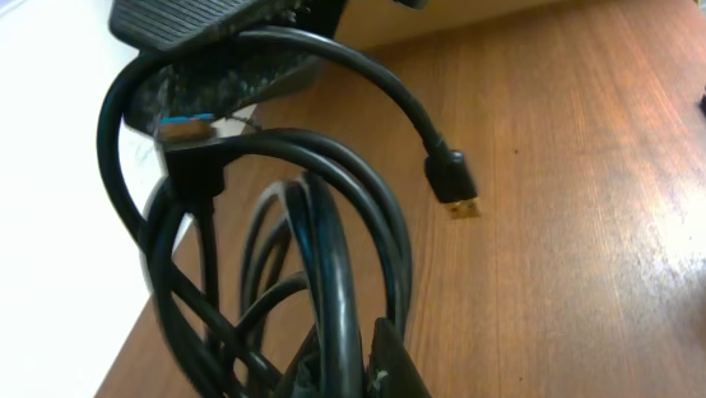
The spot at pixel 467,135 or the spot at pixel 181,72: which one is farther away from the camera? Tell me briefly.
The spot at pixel 467,135 sits farther back.
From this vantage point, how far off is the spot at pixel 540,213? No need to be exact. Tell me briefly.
It's about 18 inches away.
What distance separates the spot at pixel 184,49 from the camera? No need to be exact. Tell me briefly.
Looks like 4 inches.
